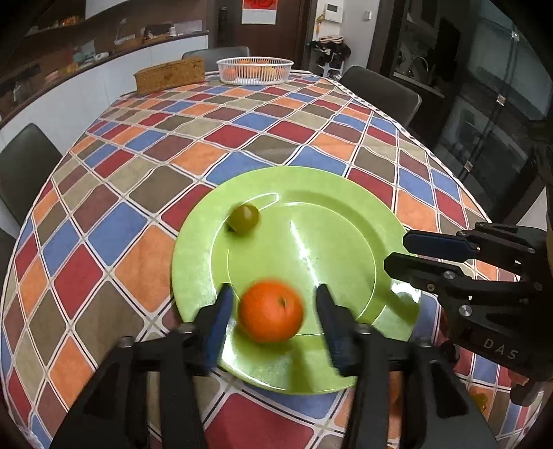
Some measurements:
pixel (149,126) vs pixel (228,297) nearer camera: pixel (228,297)
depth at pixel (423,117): 169.2 centimetres
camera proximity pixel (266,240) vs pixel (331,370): pixel (331,370)
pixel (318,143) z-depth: 32.2 centimetres
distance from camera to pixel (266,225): 20.3 centimetres
